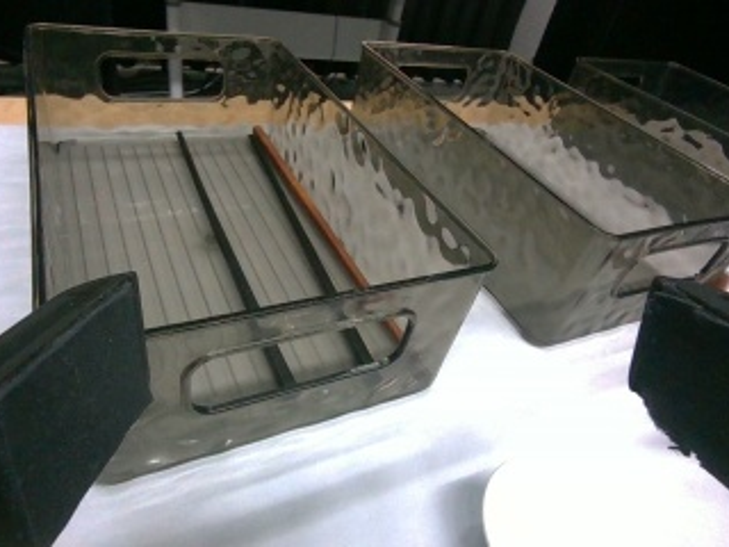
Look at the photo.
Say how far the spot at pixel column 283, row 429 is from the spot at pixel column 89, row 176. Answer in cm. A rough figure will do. 22cm.
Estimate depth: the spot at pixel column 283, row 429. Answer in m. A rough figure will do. 0.20m.
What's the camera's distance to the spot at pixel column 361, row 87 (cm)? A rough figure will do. 39cm.
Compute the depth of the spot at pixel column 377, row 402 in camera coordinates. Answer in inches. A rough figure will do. 9in.
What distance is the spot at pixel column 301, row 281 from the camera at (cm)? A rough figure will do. 27cm.
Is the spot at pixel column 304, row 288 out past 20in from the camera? No.
